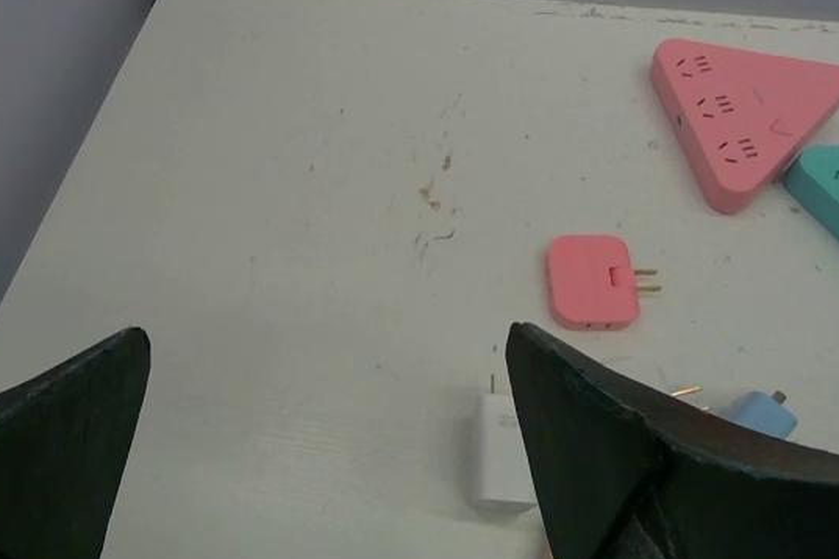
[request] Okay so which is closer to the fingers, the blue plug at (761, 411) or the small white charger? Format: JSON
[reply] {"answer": "small white charger"}
